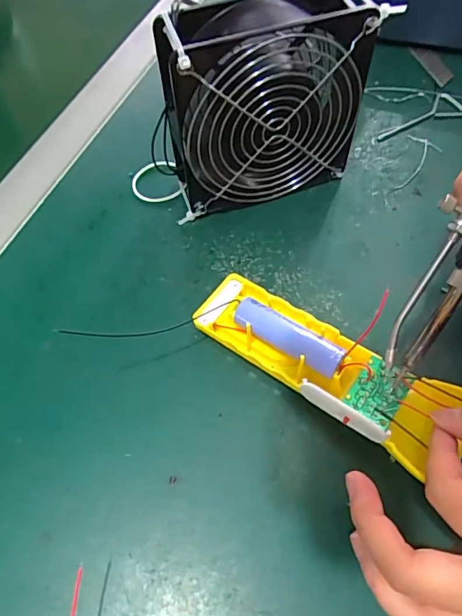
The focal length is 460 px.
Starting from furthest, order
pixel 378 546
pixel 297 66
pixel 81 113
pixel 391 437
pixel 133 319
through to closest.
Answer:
pixel 81 113
pixel 133 319
pixel 297 66
pixel 391 437
pixel 378 546

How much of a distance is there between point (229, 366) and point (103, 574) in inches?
5.00

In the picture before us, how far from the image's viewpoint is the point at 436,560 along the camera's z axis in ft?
0.612

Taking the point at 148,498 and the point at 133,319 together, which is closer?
the point at 148,498

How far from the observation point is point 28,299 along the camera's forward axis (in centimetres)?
30.9

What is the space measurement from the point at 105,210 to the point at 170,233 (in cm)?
5.4

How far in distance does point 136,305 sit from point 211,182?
3.76 inches

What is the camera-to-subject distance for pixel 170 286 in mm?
311

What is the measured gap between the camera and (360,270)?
1.023ft

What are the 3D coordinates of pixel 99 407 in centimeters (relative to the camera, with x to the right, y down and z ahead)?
(-7.8, 5.9, 27.6)

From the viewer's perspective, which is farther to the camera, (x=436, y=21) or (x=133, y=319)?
(x=436, y=21)

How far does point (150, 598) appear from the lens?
22.3 centimetres

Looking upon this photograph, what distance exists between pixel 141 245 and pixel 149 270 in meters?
0.023

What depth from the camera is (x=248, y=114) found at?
273 mm

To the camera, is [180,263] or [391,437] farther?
[180,263]

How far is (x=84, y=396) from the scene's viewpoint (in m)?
0.279

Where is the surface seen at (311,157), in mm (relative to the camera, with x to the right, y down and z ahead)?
(55, -104, 320)

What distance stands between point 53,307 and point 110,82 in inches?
8.71

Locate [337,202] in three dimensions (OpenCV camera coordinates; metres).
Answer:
(0.078, -0.077, 0.340)

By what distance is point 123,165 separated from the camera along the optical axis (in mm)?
365

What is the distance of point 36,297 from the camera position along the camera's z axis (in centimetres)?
30.9

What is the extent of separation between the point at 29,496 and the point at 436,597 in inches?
8.01

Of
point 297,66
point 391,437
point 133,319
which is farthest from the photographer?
point 133,319
